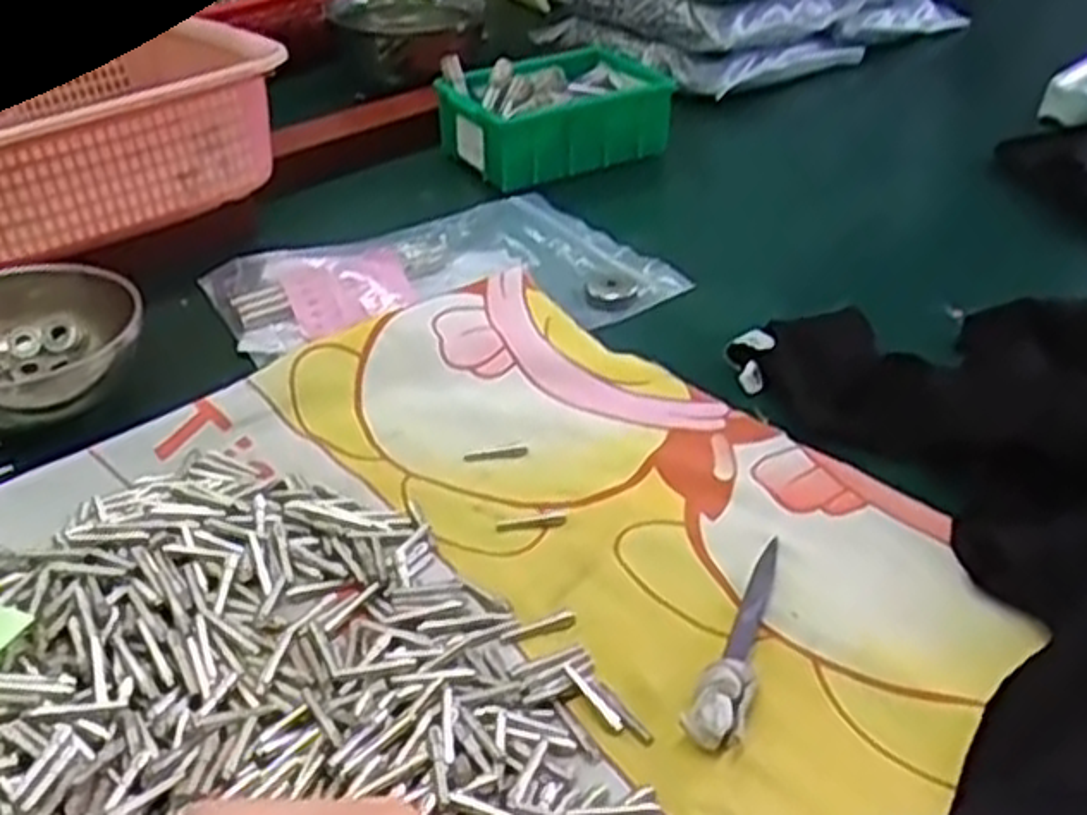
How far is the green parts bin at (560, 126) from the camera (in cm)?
77.6
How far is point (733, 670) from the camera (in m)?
0.40
